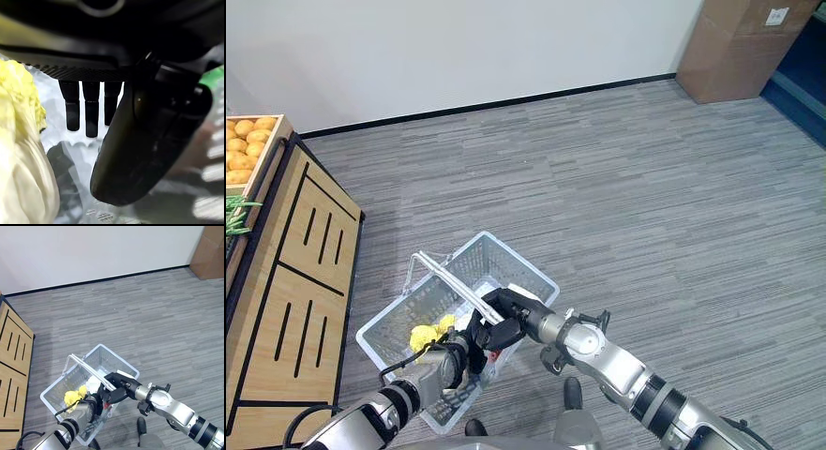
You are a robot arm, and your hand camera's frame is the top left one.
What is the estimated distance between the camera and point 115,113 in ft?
0.216

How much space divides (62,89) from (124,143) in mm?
102

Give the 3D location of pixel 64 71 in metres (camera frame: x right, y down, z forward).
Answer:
(-0.023, -0.020, 0.070)

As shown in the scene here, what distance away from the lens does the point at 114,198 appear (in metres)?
0.084

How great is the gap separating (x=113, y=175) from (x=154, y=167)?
22 millimetres

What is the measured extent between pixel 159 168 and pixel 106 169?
0.087 ft

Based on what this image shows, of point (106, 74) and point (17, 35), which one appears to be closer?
point (17, 35)

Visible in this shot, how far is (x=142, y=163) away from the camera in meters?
0.065

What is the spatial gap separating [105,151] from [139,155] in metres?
0.019

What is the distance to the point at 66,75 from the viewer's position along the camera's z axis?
0.255 feet

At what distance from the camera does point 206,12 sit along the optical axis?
0.040 metres

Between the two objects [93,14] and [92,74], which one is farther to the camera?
[92,74]

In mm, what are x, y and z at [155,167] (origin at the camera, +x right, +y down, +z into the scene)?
(20, 26, 65)

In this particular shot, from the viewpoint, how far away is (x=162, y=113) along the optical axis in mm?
51

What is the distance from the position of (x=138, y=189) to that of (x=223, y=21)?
7.8cm

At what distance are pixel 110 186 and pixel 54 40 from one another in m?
0.075

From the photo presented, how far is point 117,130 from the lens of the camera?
0.063 m

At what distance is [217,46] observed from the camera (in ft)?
0.165

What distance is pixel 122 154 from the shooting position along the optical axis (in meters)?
0.065

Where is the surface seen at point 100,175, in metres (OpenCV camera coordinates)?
(-0.006, 0.036, 0.079)
